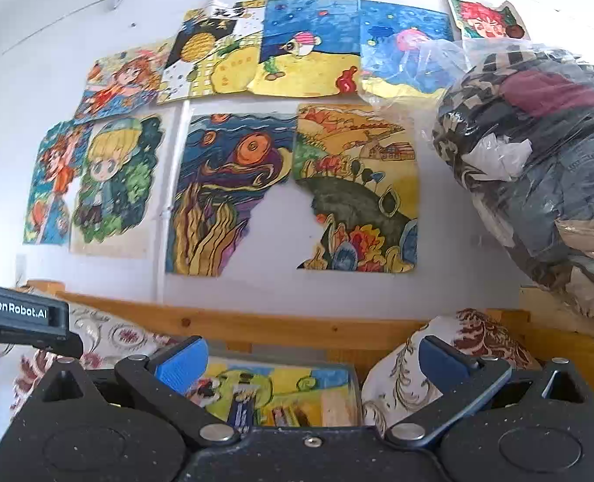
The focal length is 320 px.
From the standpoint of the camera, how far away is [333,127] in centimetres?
68.3

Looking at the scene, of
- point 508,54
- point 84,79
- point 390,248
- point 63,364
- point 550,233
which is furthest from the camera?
point 84,79

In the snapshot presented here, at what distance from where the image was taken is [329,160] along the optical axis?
67.3 centimetres

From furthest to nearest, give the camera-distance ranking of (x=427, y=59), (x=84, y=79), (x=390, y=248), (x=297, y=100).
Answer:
(x=84, y=79) > (x=297, y=100) > (x=390, y=248) > (x=427, y=59)

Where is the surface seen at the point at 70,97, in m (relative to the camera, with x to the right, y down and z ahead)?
(-0.729, -0.471, 0.784)

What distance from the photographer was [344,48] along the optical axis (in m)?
0.698

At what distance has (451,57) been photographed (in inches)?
18.93

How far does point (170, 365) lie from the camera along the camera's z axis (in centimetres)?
9.5

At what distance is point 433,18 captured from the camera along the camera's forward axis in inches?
27.45

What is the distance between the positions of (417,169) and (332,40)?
39.7cm

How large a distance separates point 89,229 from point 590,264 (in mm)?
985

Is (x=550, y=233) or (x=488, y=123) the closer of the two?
(x=550, y=233)

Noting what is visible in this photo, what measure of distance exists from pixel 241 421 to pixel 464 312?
1.238ft

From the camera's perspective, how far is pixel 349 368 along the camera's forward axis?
543 mm

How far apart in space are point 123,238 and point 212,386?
0.420 metres

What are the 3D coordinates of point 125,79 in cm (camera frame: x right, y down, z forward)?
(-49.3, -46.6, 75.7)

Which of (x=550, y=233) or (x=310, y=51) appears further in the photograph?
(x=310, y=51)

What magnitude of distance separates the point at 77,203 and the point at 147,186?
237mm

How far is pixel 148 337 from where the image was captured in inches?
21.44

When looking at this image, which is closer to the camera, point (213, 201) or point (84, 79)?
point (213, 201)

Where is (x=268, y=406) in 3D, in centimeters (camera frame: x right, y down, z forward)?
(-4.6, 24.9, 44.4)

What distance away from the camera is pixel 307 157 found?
0.679 meters

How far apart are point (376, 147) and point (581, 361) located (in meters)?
0.568
